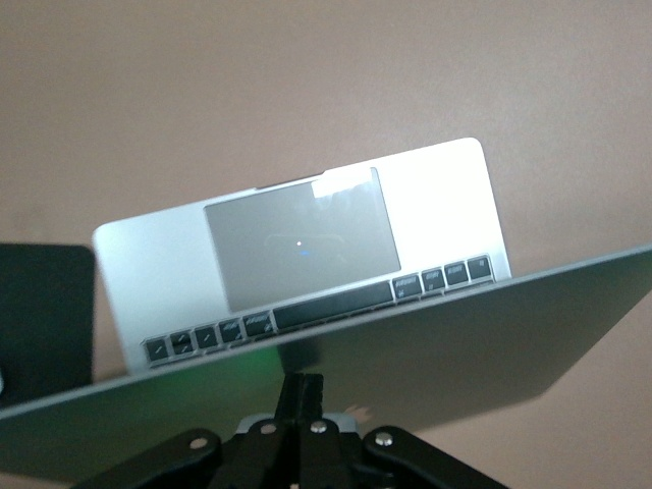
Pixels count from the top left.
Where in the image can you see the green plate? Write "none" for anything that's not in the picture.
none

